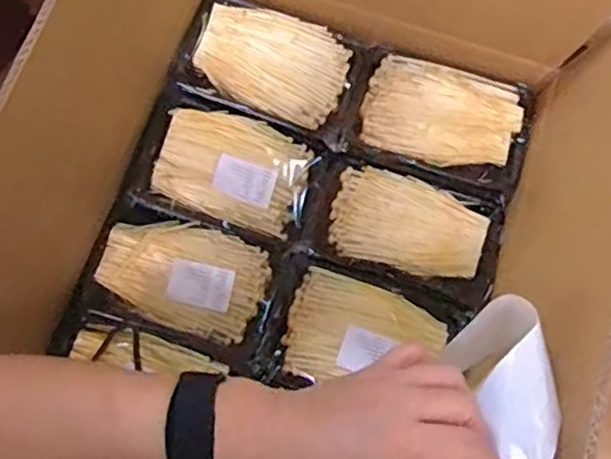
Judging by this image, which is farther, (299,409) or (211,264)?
(211,264)

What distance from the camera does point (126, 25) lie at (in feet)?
1.776

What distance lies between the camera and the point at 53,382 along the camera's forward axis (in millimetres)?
370

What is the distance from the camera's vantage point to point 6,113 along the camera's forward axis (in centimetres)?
43.1

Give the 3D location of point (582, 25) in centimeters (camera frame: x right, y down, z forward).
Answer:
(23.0, -17.0, 56.0)

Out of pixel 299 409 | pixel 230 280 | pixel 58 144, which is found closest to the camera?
pixel 299 409

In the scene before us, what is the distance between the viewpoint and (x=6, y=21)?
0.503 meters

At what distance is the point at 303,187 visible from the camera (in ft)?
2.223

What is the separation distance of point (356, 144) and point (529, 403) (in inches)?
13.57

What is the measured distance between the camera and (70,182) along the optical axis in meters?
0.541

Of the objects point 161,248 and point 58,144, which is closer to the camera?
point 58,144

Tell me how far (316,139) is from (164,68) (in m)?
0.172

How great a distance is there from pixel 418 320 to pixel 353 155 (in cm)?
18.1

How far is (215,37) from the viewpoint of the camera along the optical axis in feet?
2.248

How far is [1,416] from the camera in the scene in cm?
35.3

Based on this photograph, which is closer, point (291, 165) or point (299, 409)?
point (299, 409)

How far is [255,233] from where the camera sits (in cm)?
65.8

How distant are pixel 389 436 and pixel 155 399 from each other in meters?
0.137

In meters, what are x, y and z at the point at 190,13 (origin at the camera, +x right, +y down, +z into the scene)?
(-0.118, -0.222, 0.668)

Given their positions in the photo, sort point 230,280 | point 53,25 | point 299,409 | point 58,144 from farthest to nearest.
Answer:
point 230,280 → point 58,144 → point 53,25 → point 299,409

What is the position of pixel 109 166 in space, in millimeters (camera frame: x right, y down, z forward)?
(-186, -60, 608)

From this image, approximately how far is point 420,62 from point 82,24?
0.368m

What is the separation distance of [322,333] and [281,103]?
0.242 m
